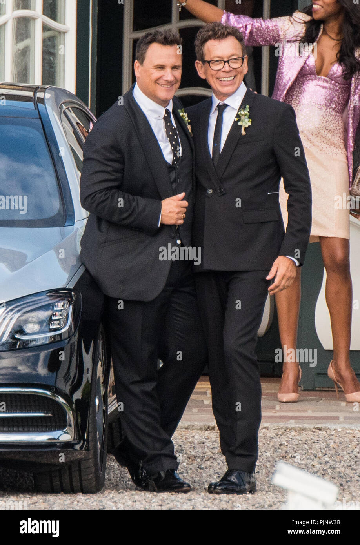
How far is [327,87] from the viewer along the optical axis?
5.39 meters

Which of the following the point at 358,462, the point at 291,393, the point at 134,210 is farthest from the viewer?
the point at 291,393

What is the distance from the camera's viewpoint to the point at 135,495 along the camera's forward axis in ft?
11.7

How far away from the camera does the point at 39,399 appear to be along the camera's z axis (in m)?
3.28

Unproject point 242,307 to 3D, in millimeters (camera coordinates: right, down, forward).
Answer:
(243, 137, 3625)

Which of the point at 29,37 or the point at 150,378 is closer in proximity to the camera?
the point at 150,378

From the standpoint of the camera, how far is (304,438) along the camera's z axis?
473 centimetres

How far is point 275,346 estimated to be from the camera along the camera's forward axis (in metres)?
6.67

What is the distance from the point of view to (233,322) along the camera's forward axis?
3631mm

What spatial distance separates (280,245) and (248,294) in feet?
0.82

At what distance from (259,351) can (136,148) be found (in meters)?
3.35

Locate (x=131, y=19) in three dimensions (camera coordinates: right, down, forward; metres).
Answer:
(-0.37, -1.96, 7.16)

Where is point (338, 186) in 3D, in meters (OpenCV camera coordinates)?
(0.94, -0.51, 5.49)

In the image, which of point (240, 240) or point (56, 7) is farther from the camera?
point (56, 7)

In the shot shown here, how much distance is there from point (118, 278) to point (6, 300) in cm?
49

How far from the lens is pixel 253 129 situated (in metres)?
3.66

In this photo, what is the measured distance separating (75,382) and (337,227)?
2.63m

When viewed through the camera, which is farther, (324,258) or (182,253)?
(324,258)

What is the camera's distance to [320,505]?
8.31 feet

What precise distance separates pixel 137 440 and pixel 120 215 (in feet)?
2.99

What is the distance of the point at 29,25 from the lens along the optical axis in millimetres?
5910

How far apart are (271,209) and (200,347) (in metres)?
0.64

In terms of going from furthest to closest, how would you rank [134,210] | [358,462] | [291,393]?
[291,393], [358,462], [134,210]
